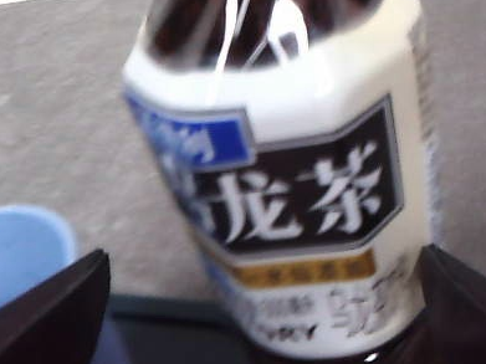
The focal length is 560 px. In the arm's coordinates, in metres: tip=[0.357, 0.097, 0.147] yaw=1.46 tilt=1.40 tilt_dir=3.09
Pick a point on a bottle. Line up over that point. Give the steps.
Bottle: pixel (275, 73)
Spot straight below the gripper: (269, 265)
Offset right in the picture ≈ 0.016 m
Offset up in the picture ≈ -0.007 m, after correcting for the viewing angle (in raw pixels, the point is above the landing spot)
Picture right, in the arm's axes = (cos(yaw), sin(yaw)) = (cos(1.46), sin(1.46)) = (0.111, 0.994)
Picture up, in the arm's axes = (-sin(yaw), cos(yaw)) = (-0.994, 0.111)
Move = offset right × picture right + offset up × picture up = 0.016 × (0.111, 0.994) + (-0.007) × (-0.994, 0.111) = (0.009, 0.015) m
New position = tip + move = (0.357, 0.097) + (0.009, 0.015) = (0.366, 0.112) m
Distance to move = √(0.009² + 0.015²) = 0.017 m
Lined up before moving (within 0.02 m)? 0.017 < 0.02, so yes
